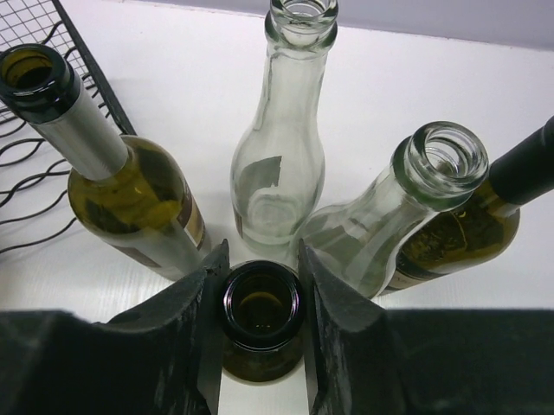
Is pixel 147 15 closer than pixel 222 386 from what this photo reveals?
No

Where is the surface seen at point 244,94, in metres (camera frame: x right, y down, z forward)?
(-0.050, -0.164, 0.485)

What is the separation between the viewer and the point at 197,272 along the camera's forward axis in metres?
0.113

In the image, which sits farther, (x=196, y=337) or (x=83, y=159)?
(x=83, y=159)

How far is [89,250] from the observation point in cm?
39.2

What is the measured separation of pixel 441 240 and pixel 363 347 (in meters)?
0.209

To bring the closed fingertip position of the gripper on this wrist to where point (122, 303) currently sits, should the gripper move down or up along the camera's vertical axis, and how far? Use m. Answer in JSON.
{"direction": "down", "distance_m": 0.084}

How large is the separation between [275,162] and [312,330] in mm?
146

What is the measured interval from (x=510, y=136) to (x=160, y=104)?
506 millimetres

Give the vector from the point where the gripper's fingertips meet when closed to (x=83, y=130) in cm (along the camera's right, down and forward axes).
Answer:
(-8.2, -5.5, 0.2)

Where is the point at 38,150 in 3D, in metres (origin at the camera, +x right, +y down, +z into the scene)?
(-0.309, -0.076, 0.431)

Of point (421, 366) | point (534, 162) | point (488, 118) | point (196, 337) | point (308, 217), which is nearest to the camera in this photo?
point (421, 366)

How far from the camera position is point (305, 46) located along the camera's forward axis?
0.481 ft

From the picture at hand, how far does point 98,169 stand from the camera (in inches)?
7.00

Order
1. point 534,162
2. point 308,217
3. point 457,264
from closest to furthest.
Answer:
1. point 534,162
2. point 457,264
3. point 308,217

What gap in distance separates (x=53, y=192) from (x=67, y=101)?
0.339 metres

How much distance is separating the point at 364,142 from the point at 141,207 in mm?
344

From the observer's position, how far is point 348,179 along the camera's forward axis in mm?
449

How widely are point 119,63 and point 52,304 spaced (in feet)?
1.116

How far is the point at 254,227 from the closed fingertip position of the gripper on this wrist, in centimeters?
16.9

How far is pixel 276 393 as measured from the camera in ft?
1.161

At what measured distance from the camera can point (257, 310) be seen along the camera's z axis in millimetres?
123

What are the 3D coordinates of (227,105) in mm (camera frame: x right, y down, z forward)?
(-73, -145, 476)

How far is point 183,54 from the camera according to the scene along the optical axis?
504 mm

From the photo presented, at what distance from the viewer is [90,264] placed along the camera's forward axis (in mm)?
387

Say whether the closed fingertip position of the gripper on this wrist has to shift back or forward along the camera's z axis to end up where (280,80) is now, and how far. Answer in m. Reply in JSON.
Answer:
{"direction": "forward", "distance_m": 0.021}

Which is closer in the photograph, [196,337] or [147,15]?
[196,337]
